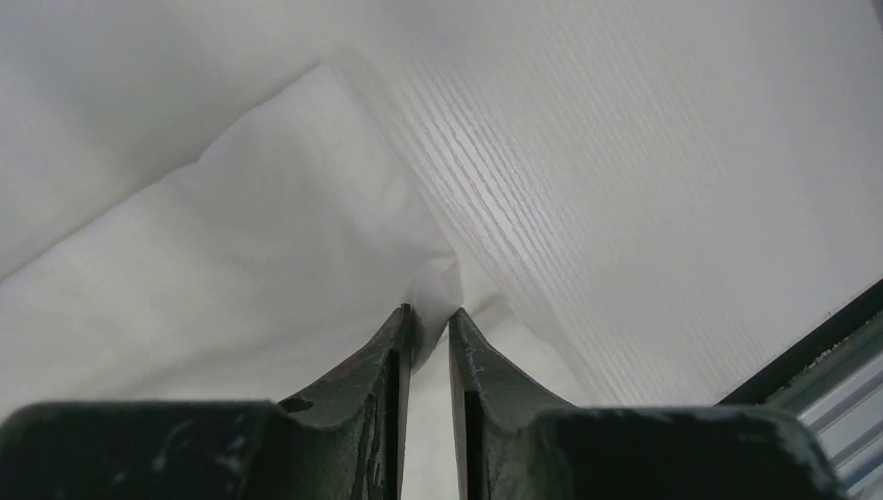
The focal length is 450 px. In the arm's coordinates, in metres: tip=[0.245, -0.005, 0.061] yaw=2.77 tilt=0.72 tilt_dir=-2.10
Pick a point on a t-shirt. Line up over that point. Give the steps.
T-shirt: at (208, 271)
Spot straight below the gripper: (417, 284)
Error right in the picture ≈ -0.084 m
Error up in the picture ≈ 0.008 m
Picture right, in the arm's axes = (cos(yaw), sin(yaw)) = (cos(2.77), sin(2.77)) = (-0.932, 0.363)
Picture up, in the arm's axes = (-sin(yaw), cos(yaw)) = (-0.363, -0.932)
Move = error right × picture right + error up × picture up = -0.084 × (-0.932, 0.363) + 0.008 × (-0.363, -0.932) = (0.075, -0.038) m
Goal = tip + move = (0.245, -0.005) + (0.075, -0.038) = (0.320, -0.043) m
Length of the move = √(0.075² + (-0.038)²) = 0.084 m
Lined up before moving (within 0.02 m)? 0.084 ≥ 0.02, so no
